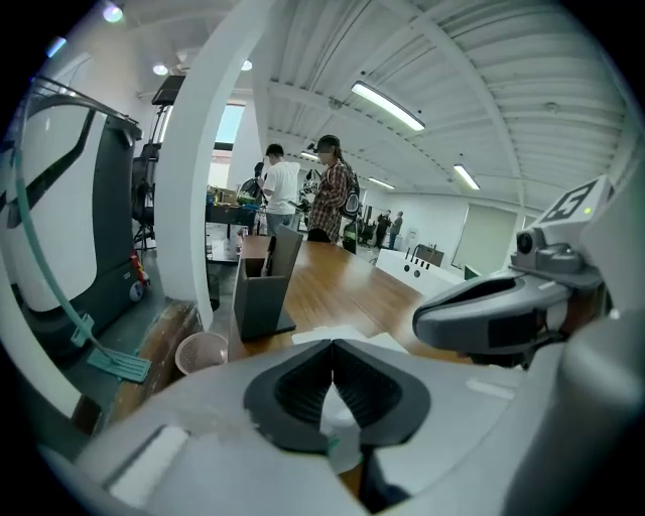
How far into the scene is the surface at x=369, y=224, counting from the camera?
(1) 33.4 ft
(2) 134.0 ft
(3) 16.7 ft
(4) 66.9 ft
(3)
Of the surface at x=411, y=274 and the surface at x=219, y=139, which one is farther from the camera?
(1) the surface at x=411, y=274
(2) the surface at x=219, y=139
(2)
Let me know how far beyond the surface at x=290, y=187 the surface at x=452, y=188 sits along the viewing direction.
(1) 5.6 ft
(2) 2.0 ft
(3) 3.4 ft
(1)
